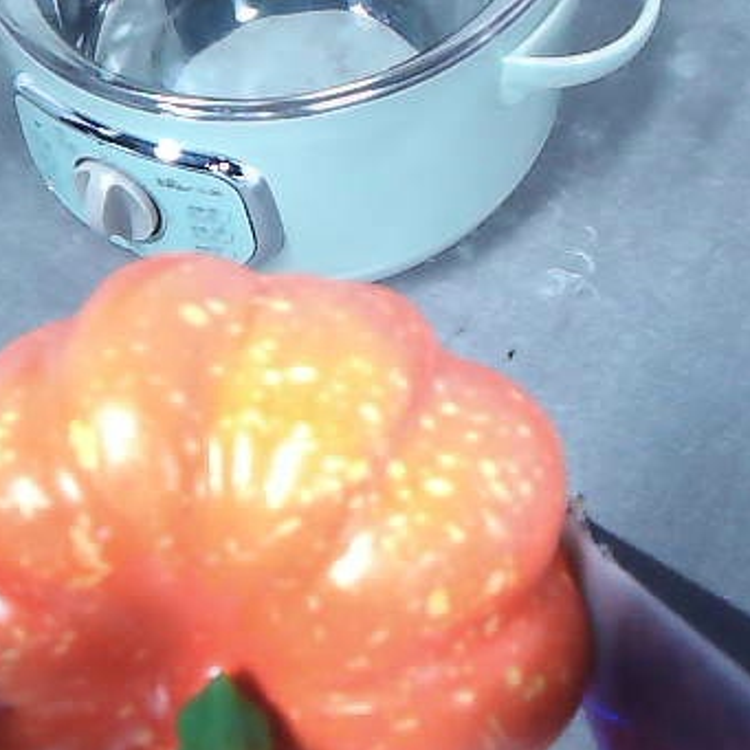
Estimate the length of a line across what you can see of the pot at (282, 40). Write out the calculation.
Actual span ≈ 23.0 cm
Edges: (7, 50), (636, 50)
Span in the image = 636 − 7 = 629 px
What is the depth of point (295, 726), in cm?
9.0
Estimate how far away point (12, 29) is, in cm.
37.6
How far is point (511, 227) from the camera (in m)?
0.464
